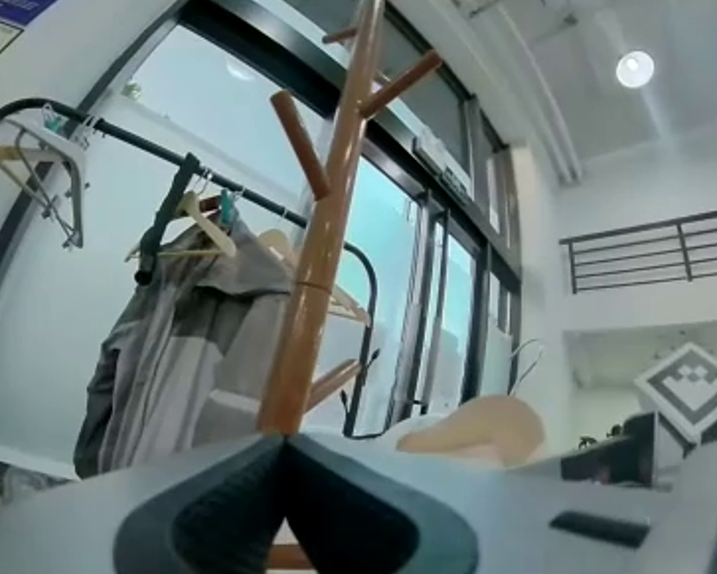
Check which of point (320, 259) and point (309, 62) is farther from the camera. point (309, 62)
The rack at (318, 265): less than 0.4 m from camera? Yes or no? yes
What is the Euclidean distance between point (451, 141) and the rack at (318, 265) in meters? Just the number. 3.11
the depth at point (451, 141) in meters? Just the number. 2.83
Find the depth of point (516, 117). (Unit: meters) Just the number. 3.44
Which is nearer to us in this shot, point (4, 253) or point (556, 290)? point (4, 253)
